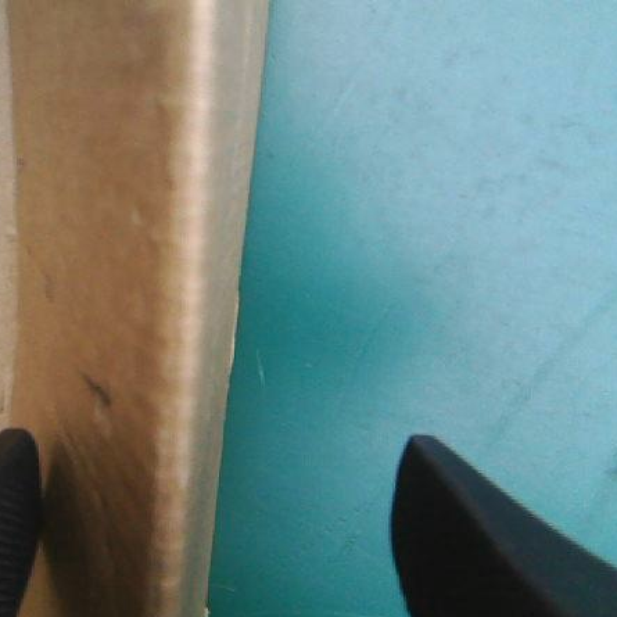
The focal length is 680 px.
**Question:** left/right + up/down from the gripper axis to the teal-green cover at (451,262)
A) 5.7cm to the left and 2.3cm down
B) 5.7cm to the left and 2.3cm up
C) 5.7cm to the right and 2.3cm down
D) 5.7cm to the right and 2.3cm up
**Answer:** D)

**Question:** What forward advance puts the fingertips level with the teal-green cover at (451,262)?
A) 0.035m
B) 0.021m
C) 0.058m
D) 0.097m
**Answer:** C)

